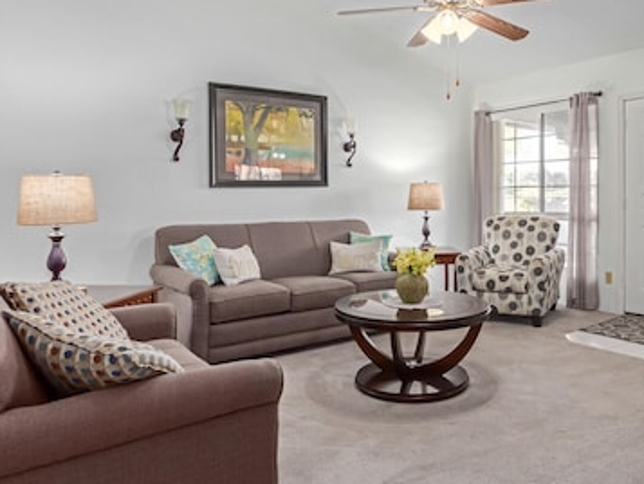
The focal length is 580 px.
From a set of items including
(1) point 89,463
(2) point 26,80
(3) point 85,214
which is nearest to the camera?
(1) point 89,463

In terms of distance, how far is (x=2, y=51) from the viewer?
4130 mm

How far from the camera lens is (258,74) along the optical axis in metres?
5.02

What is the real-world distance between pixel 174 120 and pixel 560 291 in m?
3.76

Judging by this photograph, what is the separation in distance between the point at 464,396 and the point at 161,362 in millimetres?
1969

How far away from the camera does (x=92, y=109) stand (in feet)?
14.5

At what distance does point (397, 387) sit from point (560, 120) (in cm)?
350

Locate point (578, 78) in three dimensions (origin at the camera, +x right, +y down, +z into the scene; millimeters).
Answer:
(2437, -1552, 5115)

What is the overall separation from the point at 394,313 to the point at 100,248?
95.2 inches

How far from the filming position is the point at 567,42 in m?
4.76

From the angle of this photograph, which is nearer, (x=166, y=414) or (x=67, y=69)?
(x=166, y=414)

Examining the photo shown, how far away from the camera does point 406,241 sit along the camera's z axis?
5.87 metres

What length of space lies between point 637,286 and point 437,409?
2861 millimetres

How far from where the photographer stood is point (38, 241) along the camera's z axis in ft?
14.2

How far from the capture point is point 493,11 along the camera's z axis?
14.6ft

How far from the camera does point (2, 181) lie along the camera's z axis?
4.22m

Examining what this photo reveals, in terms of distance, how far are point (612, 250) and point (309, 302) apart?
2.83 meters

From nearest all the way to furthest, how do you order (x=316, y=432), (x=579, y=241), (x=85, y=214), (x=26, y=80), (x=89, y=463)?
(x=89, y=463), (x=316, y=432), (x=85, y=214), (x=26, y=80), (x=579, y=241)

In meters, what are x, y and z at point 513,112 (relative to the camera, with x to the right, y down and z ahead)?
(2.01, -1.36, 5.78)

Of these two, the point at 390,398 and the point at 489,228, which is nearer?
the point at 390,398

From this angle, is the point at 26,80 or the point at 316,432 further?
the point at 26,80

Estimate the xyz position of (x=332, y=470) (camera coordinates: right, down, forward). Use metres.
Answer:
(0.06, 0.91, 2.45)

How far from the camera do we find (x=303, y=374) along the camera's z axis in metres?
3.73
